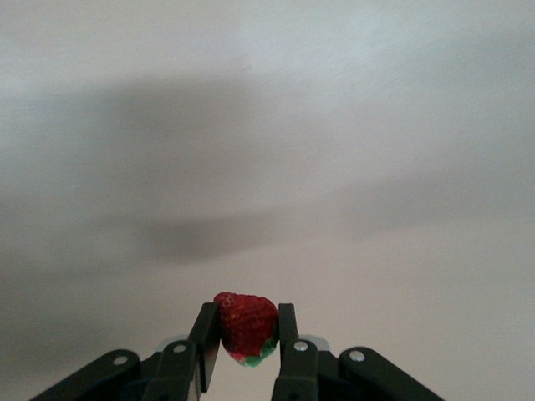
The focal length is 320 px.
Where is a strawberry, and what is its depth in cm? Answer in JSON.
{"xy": [249, 317], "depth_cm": 14.8}
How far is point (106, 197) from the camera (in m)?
0.26
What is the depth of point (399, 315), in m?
0.32
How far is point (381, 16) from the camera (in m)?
0.22
